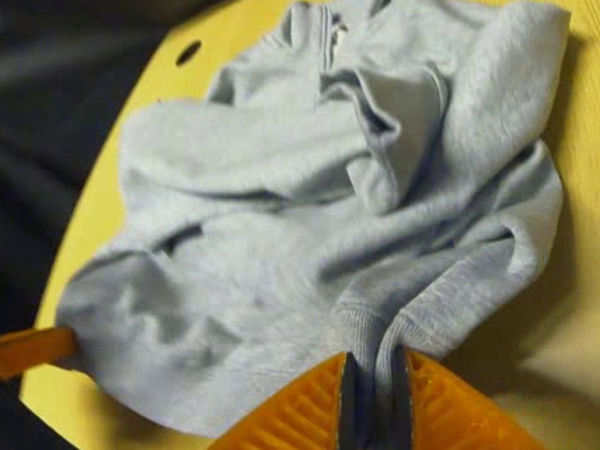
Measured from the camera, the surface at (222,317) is 29.8 cm away.
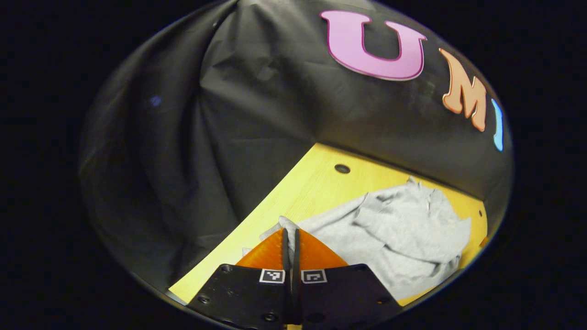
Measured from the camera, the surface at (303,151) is 59.8 cm away.
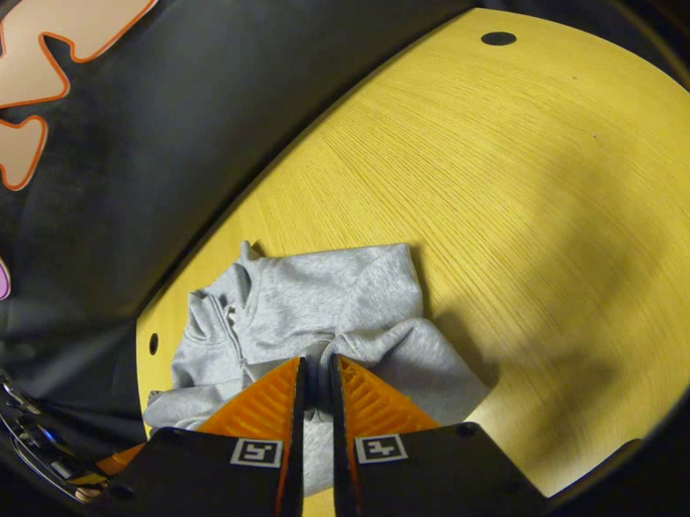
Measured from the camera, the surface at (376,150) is 28.6 cm away.
